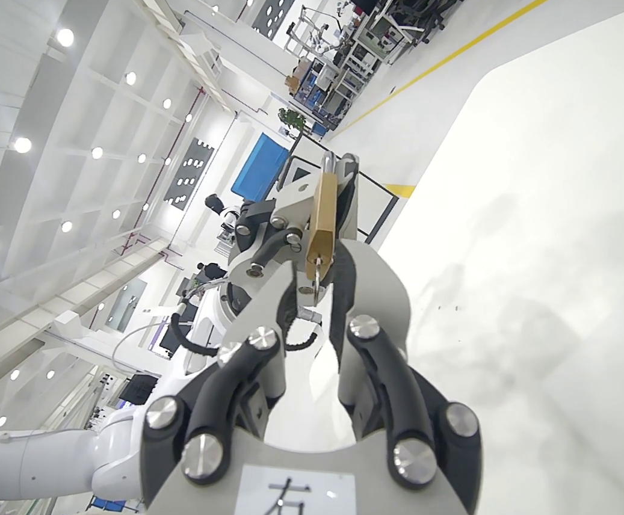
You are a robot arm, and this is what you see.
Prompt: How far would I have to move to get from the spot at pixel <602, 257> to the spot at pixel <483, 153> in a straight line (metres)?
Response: 0.217 m.

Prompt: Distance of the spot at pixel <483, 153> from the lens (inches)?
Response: 14.4 in.

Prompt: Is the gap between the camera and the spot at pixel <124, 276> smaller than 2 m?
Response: No.

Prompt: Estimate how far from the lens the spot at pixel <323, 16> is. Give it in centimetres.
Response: 598.0 cm.

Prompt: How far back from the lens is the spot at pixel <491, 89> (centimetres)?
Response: 41.1 cm.

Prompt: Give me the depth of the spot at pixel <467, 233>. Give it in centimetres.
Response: 32.6 cm.

